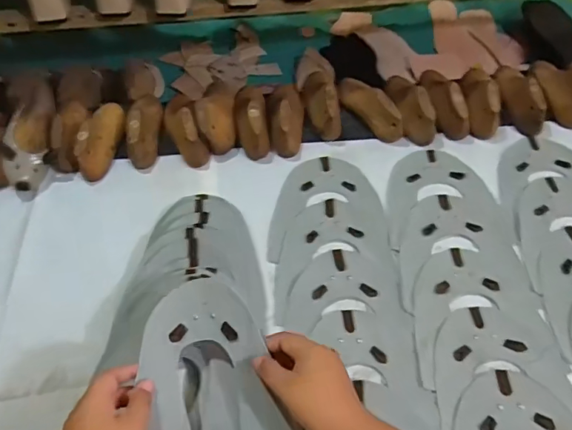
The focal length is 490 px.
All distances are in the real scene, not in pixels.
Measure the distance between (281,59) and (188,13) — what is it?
1.097 ft

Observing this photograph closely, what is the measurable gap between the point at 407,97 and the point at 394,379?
396mm

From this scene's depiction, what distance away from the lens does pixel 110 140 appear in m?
0.69

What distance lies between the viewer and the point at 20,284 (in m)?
0.58

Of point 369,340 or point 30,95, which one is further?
point 30,95

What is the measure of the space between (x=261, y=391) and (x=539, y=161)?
48.4 centimetres

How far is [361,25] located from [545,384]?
805mm

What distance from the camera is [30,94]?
0.67 meters

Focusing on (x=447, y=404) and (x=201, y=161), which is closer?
(x=447, y=404)

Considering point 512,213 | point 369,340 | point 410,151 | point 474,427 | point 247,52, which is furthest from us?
point 247,52

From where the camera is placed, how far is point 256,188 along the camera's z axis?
0.66 m

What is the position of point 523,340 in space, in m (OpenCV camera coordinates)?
(0.256, 0.135, 0.526)

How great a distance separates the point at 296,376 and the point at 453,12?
3.236 ft

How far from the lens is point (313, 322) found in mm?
551

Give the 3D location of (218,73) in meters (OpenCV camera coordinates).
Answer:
(-0.138, -0.289, 0.995)

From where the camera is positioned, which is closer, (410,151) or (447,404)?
(447,404)

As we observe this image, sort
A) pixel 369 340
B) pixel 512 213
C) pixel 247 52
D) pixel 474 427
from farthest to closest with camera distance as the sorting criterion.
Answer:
pixel 247 52 > pixel 512 213 > pixel 369 340 > pixel 474 427

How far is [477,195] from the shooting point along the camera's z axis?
64.1cm

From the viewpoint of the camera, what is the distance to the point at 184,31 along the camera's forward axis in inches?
42.59

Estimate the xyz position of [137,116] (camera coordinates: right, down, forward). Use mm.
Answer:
(-206, -137, 678)

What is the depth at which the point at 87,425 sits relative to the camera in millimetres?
367

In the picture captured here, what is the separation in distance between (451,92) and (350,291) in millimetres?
327

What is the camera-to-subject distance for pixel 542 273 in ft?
1.90
